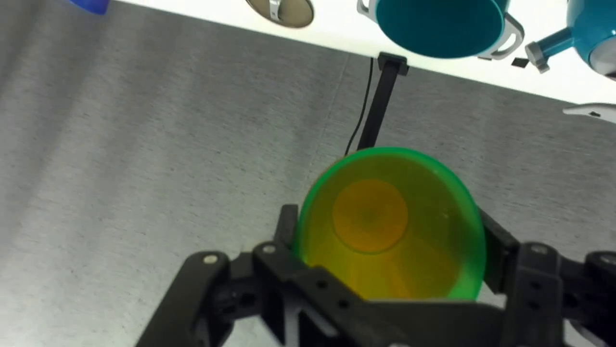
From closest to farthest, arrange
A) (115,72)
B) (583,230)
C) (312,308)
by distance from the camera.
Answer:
(312,308) < (583,230) < (115,72)

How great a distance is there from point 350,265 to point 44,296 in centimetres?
145.7

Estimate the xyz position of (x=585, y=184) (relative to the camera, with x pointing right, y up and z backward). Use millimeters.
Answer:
(676, -24, -867)

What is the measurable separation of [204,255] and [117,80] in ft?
4.432

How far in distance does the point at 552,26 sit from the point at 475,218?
1.157 ft

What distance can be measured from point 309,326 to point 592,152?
1042mm

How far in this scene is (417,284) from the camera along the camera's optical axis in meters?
0.158

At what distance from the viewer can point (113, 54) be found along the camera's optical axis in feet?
4.127

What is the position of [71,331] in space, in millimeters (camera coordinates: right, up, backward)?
(-793, -524, -1179)

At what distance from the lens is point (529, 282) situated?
93 millimetres

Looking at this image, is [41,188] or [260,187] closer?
[260,187]

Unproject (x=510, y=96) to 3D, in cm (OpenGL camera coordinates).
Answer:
(53.1, 20.6, -93.4)

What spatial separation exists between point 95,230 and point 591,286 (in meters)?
1.372

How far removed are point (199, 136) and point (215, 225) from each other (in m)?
0.294

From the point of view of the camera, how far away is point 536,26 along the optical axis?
15.24 inches

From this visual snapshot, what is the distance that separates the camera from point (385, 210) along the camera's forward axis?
17.1 centimetres

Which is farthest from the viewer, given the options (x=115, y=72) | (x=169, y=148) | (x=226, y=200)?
(x=115, y=72)

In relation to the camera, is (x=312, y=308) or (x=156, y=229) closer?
(x=312, y=308)

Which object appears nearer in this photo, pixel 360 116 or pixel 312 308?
pixel 312 308

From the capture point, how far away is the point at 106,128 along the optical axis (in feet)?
4.049

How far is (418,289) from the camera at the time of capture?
0.157 meters

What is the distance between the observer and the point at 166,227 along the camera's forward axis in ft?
3.726

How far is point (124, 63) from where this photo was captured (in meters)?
1.244
